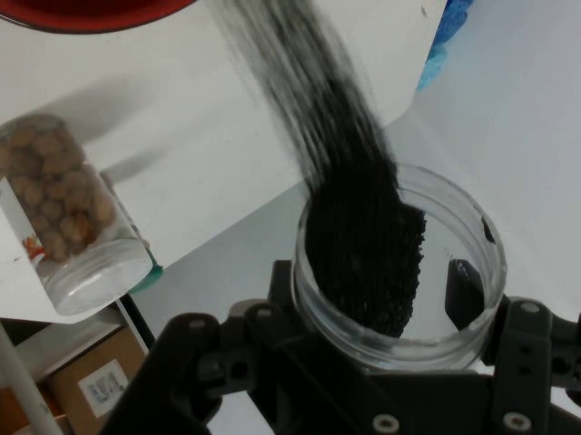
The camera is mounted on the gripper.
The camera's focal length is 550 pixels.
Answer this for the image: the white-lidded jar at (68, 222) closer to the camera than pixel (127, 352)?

yes

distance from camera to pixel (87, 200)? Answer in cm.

35.4 cm

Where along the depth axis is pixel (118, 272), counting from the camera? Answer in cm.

34.8 cm

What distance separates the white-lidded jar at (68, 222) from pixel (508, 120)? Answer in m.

0.922 m

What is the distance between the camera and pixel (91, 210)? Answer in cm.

35.2 cm

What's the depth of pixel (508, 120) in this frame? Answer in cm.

105.7 cm

